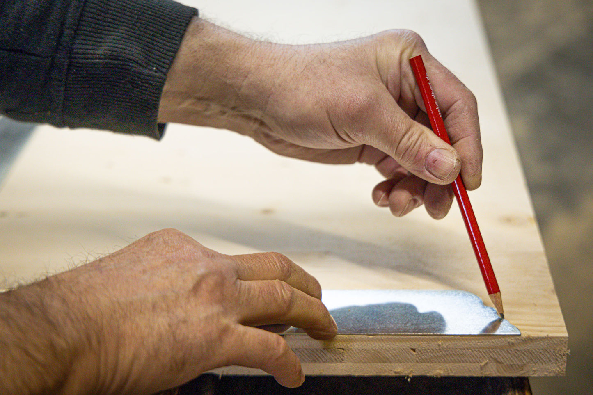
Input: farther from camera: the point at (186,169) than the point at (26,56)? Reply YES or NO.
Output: YES
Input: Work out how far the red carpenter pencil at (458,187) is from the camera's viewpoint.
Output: Around 0.417 metres
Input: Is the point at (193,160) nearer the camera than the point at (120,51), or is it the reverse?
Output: The point at (120,51)
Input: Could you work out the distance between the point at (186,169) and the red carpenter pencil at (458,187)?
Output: Around 0.227 metres
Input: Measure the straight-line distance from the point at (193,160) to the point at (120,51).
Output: Around 0.127 metres
